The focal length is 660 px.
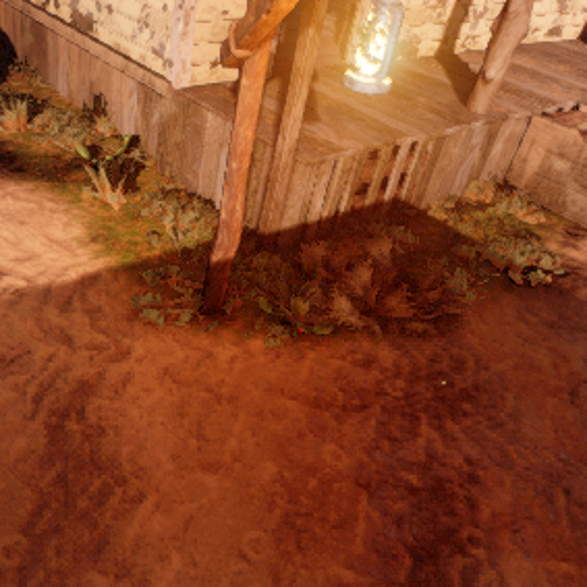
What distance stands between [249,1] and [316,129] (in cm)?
250

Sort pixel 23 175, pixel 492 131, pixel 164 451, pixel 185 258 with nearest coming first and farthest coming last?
pixel 164 451
pixel 185 258
pixel 23 175
pixel 492 131

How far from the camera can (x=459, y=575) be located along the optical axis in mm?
3989

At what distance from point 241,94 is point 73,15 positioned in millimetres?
4850

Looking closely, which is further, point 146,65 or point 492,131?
point 492,131

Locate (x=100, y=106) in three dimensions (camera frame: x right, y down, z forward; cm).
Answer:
(-251, -238, 843)

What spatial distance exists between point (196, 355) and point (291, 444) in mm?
1097

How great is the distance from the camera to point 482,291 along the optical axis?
6.87m

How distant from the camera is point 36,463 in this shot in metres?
3.91

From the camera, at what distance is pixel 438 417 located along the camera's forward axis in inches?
203

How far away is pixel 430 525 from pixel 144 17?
5862 millimetres

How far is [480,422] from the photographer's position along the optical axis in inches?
205

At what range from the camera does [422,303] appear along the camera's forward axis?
232 inches

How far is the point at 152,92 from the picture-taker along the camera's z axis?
765 centimetres

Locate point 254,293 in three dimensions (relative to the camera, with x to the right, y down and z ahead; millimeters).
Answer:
(-384, 17, 5921)

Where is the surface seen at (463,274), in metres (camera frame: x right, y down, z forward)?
(1.62, -0.15, 7.01)

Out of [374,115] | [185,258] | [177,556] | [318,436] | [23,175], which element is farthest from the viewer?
[374,115]

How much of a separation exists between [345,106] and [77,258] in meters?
3.40

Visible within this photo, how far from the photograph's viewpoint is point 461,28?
10.2 m

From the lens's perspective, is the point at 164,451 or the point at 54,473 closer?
the point at 54,473

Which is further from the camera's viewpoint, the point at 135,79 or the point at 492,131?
the point at 492,131

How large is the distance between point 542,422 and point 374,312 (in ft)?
4.90

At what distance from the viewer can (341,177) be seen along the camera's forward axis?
6.72 m
